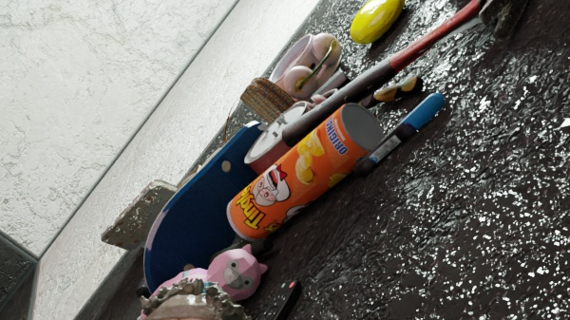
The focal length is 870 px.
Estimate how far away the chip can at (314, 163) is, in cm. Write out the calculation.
Edges: (234, 232), (374, 116)
Physical size parallel to the image plane ≈ 20.7 cm
Size in the image = sqrt((374 - 234)^2 + (232 - 116)^2) = 182 px
Distance from the camera = focal length * physical size / size in the image = 870 * 20.7 / 182 = 99.0 cm
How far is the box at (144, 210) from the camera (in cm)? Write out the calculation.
Edges: (172, 184), (115, 246)
Physical size parallel to the image plane ≈ 15.3 cm
Size in the image = sqrt((172 - 115)^2 + (246 - 184)^2) = 84 px
Distance from the camera = focal length * physical size / size in the image = 870 * 15.3 / 84 = 158.5 cm
